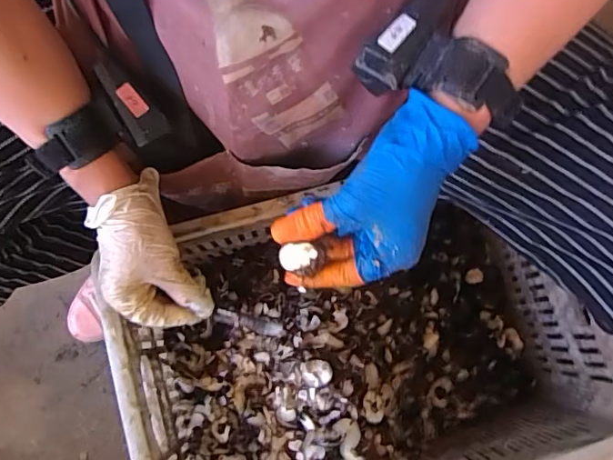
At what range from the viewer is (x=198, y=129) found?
43.0 cm

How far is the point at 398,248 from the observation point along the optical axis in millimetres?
329

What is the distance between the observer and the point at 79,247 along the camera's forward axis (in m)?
0.520

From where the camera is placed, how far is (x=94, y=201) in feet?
1.268

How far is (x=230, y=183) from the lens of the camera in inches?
19.91

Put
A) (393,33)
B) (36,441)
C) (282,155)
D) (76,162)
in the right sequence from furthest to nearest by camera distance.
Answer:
(36,441) → (282,155) → (76,162) → (393,33)

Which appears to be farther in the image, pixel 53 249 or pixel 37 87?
pixel 53 249

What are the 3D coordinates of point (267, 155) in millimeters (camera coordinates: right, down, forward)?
(-35, -65, 453)

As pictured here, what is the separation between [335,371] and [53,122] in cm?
31.1

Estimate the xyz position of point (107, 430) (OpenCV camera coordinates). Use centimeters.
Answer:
(-28.2, 28.5, 70.2)

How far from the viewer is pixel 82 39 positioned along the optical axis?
0.400 meters

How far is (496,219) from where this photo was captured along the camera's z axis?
45.2 centimetres

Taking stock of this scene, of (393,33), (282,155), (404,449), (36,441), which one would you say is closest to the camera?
(393,33)

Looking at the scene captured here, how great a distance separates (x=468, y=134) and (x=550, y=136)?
130 millimetres

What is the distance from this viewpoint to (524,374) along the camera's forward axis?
0.664 m

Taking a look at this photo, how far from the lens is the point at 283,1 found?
0.320m

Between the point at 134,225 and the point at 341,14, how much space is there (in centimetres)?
21.6

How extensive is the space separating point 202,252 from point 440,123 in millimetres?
325

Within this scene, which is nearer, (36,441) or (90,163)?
(90,163)

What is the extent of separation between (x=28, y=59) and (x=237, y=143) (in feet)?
0.521

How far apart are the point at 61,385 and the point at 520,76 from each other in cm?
70.3

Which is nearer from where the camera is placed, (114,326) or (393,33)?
(393,33)

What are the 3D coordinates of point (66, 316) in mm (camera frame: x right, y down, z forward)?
(-348, 127, 723)
